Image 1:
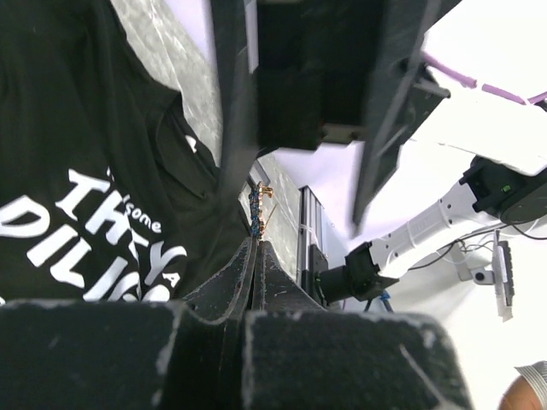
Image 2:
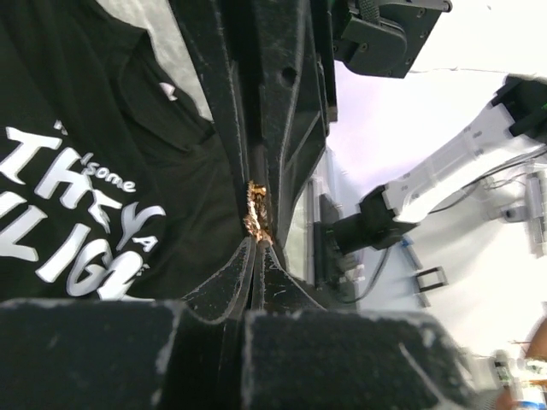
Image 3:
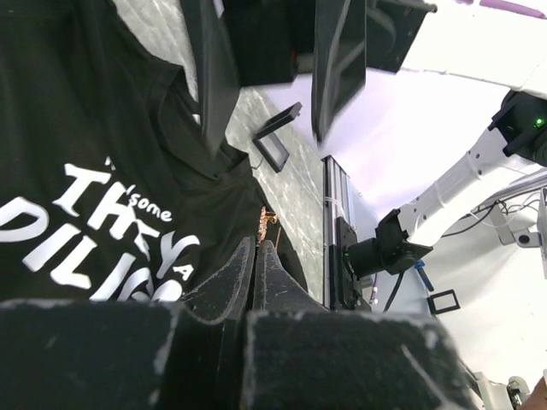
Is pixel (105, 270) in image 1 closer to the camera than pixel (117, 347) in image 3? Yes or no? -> no
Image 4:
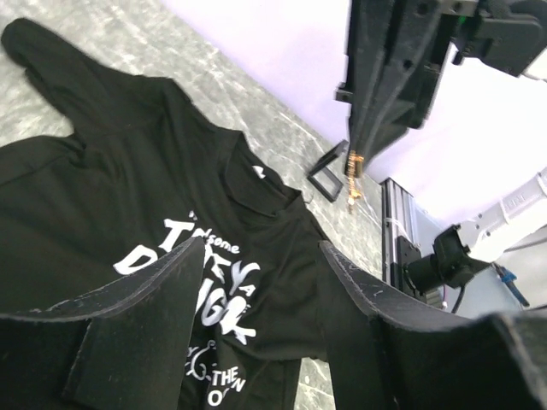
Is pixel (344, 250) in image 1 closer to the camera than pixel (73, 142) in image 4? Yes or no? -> no
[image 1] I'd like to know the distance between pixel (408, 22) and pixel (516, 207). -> 350 millimetres
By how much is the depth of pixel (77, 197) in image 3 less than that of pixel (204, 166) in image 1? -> 205 millimetres
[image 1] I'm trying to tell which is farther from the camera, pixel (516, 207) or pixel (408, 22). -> pixel (516, 207)
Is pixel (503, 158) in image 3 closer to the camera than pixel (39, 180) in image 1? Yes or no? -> no
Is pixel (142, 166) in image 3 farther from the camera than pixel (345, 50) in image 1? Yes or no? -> yes
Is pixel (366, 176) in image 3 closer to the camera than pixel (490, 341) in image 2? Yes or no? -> yes
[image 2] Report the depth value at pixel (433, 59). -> 257 millimetres
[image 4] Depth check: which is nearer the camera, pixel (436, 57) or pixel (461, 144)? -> pixel (436, 57)
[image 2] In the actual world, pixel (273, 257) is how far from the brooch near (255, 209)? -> 46 millimetres
